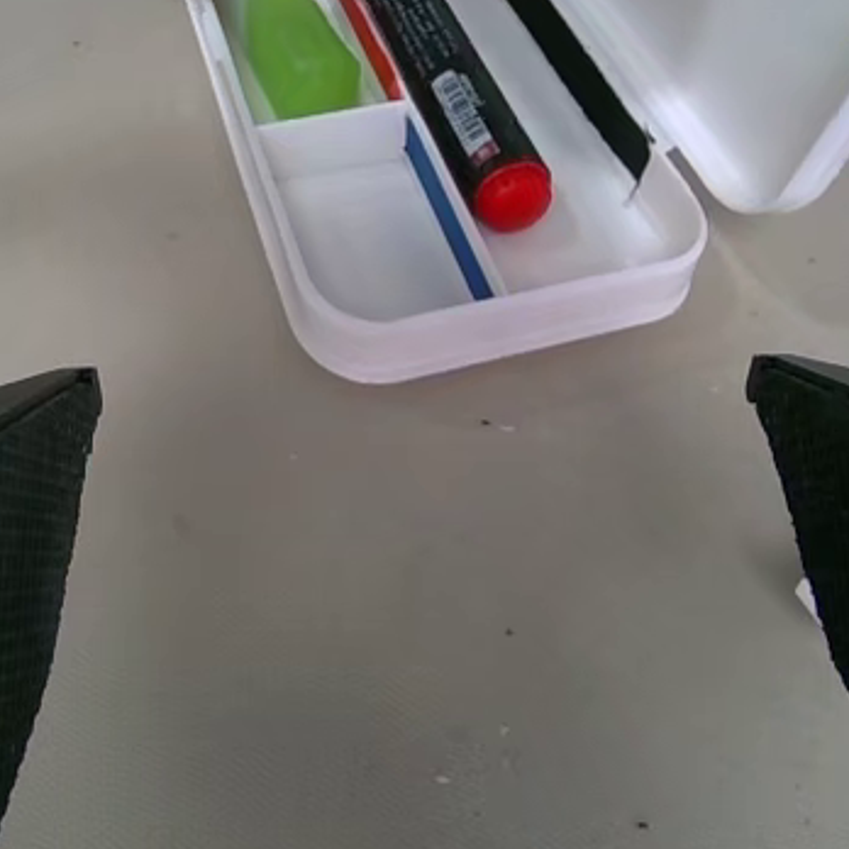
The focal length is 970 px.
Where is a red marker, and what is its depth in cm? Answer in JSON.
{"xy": [498, 169], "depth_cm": 21.7}
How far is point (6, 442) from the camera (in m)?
0.08
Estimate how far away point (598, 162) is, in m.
0.24
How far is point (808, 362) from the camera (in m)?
0.10
